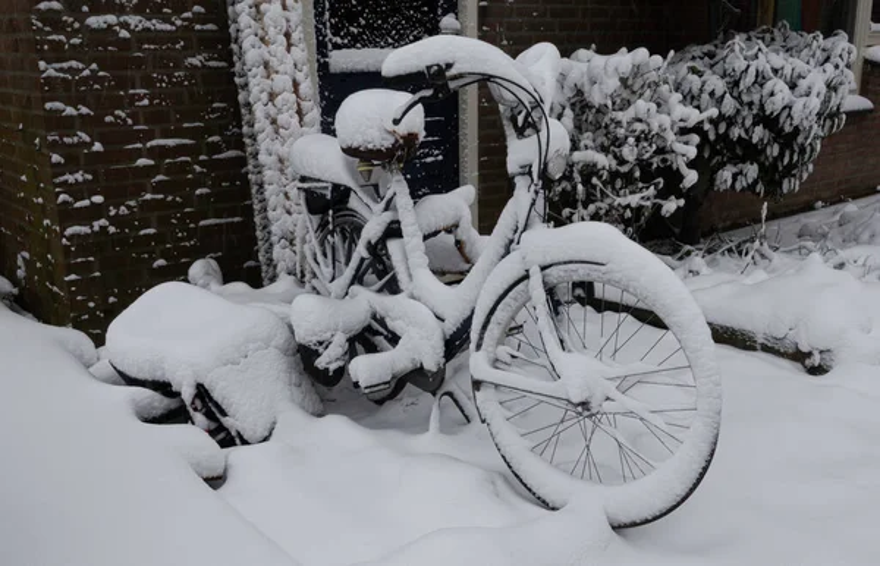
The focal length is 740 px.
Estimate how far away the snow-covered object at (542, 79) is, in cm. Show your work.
Endpoints: (519, 54), (551, 106)
True size ≈ 21.4 cm
Size in the image = √((551 − 519)² + (106 − 54)²) = 61 px
Depth = focal length × true size ÷ size in the image = 740 × 21.4 ÷ 61 = 259.6 cm
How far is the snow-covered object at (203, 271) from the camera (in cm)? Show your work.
Endpoints: (187, 275), (222, 275)
True size ≈ 19.6 cm
Size in the image = 222 − 187 = 35 px
Depth = focal length × true size ÷ size in the image = 740 × 19.6 ÷ 35 = 414.4 cm
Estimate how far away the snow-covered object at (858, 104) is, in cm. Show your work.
Endpoints: (842, 107), (874, 105)
True size ≈ 32.7 cm
Size in the image = √((874 − 842)² + (107 − 105)²) = 32 px
Depth = focal length × true size ÷ size in the image = 740 × 32.7 ÷ 32 = 756.2 cm
